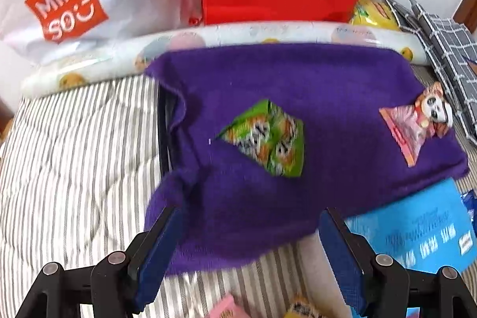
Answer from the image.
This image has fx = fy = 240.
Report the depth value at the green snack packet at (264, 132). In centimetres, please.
roughly 18.6 centimetres
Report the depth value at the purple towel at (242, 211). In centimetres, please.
roughly 19.5 centimetres
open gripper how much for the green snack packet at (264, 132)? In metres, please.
roughly 0.046 metres
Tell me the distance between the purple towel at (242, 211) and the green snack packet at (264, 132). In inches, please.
roughly 2.6 inches
